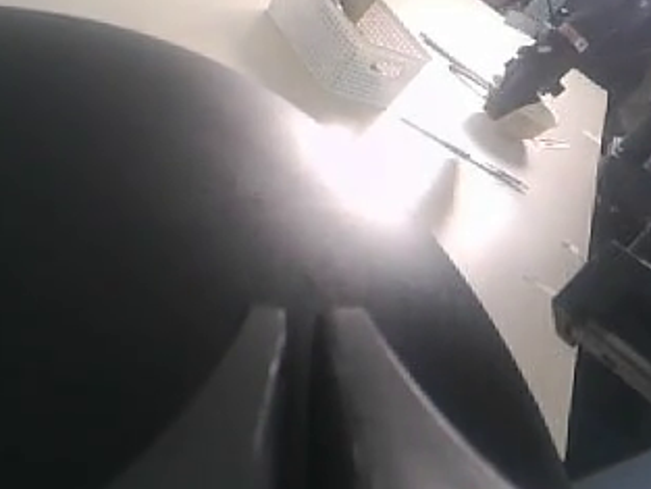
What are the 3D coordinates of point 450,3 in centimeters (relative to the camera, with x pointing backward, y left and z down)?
(-175.7, -21.8, -42.0)

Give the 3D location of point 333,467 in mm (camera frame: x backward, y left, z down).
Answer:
(-98, -1, 21)

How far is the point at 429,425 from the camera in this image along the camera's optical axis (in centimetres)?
9.1

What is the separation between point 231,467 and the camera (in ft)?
0.269

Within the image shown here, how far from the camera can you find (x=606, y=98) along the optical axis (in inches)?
69.02

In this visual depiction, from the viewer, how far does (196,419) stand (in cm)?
9.0

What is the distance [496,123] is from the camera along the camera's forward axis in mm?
1387

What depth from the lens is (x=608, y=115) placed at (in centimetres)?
168.4

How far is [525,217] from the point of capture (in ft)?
3.898

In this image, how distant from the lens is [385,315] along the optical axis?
0.544 feet

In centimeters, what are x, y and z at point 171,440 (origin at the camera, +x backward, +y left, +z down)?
(-8.6, 1.3, 1.6)

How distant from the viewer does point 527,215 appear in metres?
1.197

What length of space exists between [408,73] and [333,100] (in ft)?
0.330

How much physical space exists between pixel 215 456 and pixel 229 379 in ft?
0.047
